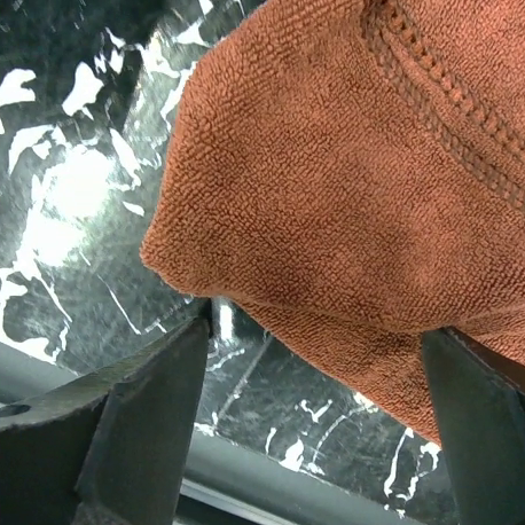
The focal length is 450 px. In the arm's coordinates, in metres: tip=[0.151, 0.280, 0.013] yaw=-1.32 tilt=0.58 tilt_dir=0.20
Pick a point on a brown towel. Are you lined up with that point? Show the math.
Brown towel: pixel (398, 165)
Where the gripper would land: (312, 329)
Offset right in the image ≈ 0.024 m
Offset up in the image ≈ 0.054 m
Image right, in the arm's axes = (cos(yaw), sin(yaw)) = (cos(-1.32), sin(-1.32)) = (0.248, -0.969)
Image up, in the arm's axes = (-sin(yaw), cos(yaw)) = (0.969, 0.248)
Move = offset right × image right + offset up × image up = 0.024 × (0.248, -0.969) + 0.054 × (0.969, 0.248) = (0.058, -0.010) m
Target = tip + move = (0.151, 0.280) + (0.058, -0.010) = (0.209, 0.270) m
Distance to move = √(0.058² + (-0.010)²) = 0.059 m
Lined up (within 0.02 m)? 0.059 ≥ 0.02, so no
